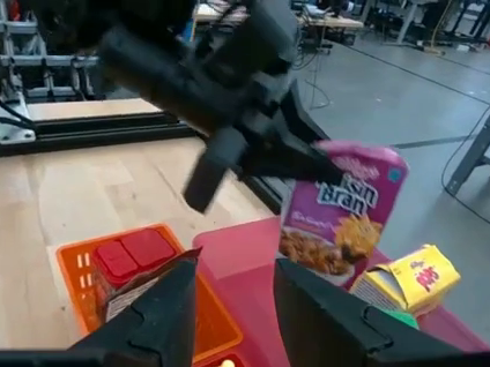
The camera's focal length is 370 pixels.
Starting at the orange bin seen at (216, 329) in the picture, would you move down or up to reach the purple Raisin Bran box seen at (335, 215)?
Up

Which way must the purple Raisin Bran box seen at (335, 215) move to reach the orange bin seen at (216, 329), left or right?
Left

